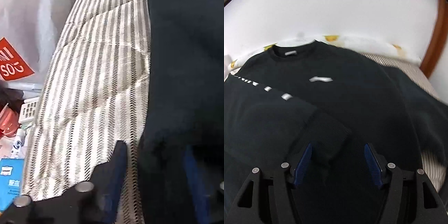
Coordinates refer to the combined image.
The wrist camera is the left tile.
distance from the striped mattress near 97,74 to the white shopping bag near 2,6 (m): 0.222
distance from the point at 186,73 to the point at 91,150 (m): 0.083
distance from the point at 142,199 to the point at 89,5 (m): 0.256
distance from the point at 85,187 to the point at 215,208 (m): 0.053
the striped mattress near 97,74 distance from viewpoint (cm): 18.1
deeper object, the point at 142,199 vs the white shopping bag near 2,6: white shopping bag near 2,6
